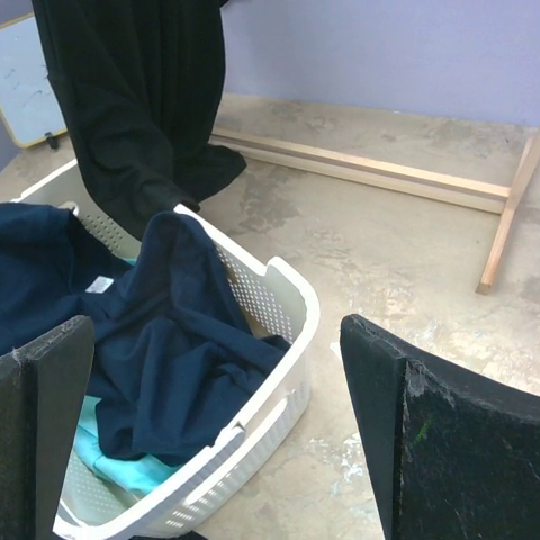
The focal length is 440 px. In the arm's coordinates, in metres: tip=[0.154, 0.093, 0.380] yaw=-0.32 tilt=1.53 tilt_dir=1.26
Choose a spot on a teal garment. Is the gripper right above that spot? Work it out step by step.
Teal garment: pixel (141, 475)
Going straight down, the gripper lands at: (302, 505)
Offset right in the image ≈ -0.145 m
Offset up in the image ≈ 0.020 m
Image right, in the arm's axes = (cos(yaw), sin(yaw)) = (cos(-0.32), sin(-0.32)) = (0.949, -0.315)
Image up, in the arm's axes = (-sin(yaw), cos(yaw)) = (0.315, 0.949)
Move = offset right × image right + offset up × image up = -0.145 × (0.949, -0.315) + 0.020 × (0.315, 0.949) = (-0.131, 0.065) m
Goal = tip + move = (0.154, 0.093) + (-0.131, 0.065) = (0.023, 0.158) m
Distance to move = √((-0.131)² + 0.065²) = 0.146 m
Lined up (within 0.02 m)? 0.146 ≥ 0.02, so no
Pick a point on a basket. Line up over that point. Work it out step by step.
Basket: pixel (273, 295)
Going straight down, the gripper lands at: (302, 505)
Offset right in the image ≈ 0.002 m
Offset up in the image ≈ 0.159 m
Image right, in the arm's axes = (cos(yaw), sin(yaw)) = (cos(-0.32), sin(-0.32)) = (0.949, -0.315)
Image up, in the arm's axes = (-sin(yaw), cos(yaw)) = (0.315, 0.949)
Move = offset right × image right + offset up × image up = 0.002 × (0.949, -0.315) + 0.159 × (0.315, 0.949) = (0.052, 0.150) m
Goal = tip + move = (0.154, 0.093) + (0.052, 0.150) = (0.206, 0.243) m
Distance to move = √(0.052² + 0.150²) = 0.159 m
Already lined up (within 0.02 m)? 0.159 ≥ 0.02, so no
